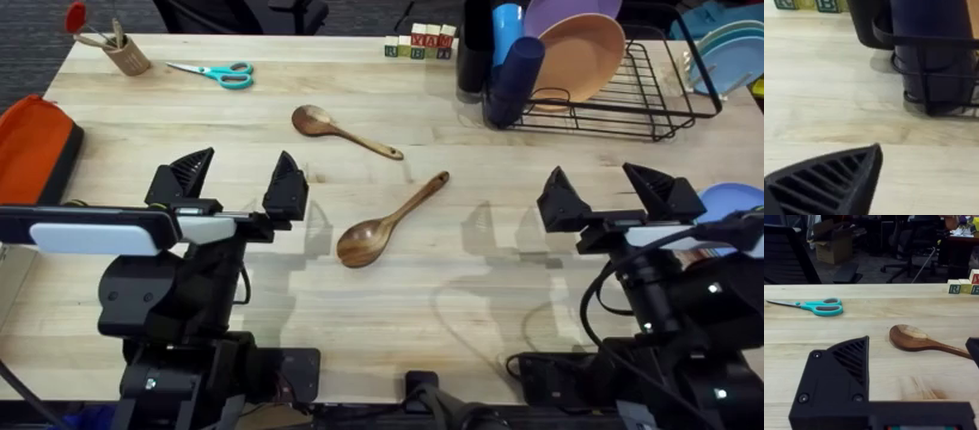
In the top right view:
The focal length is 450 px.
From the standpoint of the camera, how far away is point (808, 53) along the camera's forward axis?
1.815 ft

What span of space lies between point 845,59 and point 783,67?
2.69 inches

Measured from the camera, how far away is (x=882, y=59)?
52.0cm

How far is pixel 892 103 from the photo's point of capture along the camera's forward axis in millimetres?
456

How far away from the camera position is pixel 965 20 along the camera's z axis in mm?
381

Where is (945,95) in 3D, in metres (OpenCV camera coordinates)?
(0.069, -0.012, 0.423)

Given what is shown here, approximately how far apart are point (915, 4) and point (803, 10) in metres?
0.309

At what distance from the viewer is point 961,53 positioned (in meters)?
0.397

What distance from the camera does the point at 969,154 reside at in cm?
38.5

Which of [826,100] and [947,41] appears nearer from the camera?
[947,41]

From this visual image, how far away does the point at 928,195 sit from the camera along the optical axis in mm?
358

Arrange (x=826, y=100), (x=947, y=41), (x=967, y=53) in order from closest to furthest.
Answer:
(x=947, y=41), (x=967, y=53), (x=826, y=100)

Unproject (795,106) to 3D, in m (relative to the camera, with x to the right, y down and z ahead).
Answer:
(-0.073, -0.001, 0.479)

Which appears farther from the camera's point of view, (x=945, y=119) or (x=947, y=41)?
(x=945, y=119)

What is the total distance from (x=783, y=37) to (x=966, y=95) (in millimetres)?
264

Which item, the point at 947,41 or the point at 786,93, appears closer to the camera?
the point at 947,41

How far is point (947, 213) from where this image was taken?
1.121ft

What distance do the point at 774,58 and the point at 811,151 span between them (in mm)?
171

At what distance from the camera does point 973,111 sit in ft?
1.399

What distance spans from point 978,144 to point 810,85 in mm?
199

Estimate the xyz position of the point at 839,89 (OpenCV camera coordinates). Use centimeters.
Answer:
(-3.1, -1.9, 49.0)

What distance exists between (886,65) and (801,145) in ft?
0.450

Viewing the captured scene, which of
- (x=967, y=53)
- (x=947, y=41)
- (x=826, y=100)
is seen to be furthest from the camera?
(x=826, y=100)
